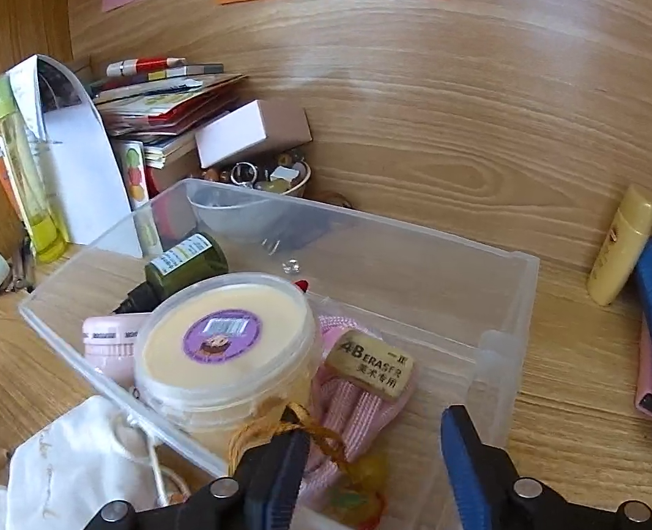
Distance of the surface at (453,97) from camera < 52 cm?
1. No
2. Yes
2. Yes
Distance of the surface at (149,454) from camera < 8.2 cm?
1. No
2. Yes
1. No
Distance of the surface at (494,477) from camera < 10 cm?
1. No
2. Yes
2. Yes
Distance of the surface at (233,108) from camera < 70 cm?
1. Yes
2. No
1. Yes
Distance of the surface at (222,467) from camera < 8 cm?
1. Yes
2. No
2. No
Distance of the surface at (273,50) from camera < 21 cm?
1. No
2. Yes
1. No
